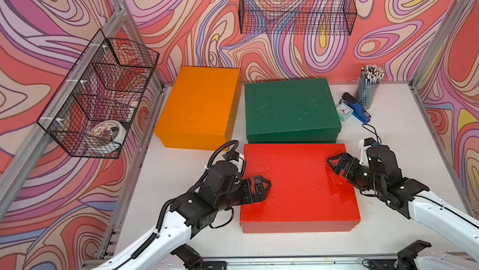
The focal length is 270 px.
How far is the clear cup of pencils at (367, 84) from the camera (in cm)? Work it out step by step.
Real size ≈ 16.9 cm
Edges: (359, 103), (375, 64)
Size in the image = √((375 − 359)² + (103 − 64)²) = 42 px
Distance = focal length × real size / size in the image = 270 × 16.9 / 42 = 108.6 cm
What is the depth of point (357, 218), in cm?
74.0
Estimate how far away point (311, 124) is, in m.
0.947
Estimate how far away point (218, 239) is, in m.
0.827
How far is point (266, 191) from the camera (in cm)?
73.5
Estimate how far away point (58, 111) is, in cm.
64.0
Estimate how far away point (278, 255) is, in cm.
79.2
